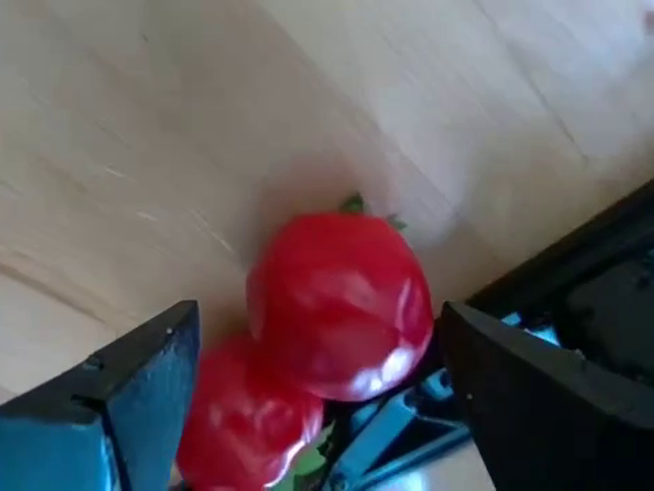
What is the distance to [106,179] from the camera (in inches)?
6.52

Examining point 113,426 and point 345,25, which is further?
point 345,25

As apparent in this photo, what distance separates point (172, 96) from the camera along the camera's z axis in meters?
0.149

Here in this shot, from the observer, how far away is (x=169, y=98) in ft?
0.492

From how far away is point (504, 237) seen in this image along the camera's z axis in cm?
18.6

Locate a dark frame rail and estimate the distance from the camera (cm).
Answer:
(601,232), 17.8 cm

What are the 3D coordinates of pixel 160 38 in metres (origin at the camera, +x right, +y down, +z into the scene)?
(-0.054, -0.067, 0.139)

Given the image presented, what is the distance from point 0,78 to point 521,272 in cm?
21.2

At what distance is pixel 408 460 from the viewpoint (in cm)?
20.9

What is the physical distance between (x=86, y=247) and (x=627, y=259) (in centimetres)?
21.9

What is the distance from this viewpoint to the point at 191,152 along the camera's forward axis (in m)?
0.161

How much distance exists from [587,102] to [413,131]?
0.058 m

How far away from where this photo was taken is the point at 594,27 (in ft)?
0.470

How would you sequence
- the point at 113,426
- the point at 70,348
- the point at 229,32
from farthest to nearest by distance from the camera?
the point at 70,348 → the point at 229,32 → the point at 113,426

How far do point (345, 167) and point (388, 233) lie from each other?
32 mm

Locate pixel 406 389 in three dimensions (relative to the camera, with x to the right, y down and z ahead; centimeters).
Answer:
(3.3, 6.0, 18.9)

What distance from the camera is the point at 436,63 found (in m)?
0.147

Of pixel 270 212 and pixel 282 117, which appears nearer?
pixel 282 117
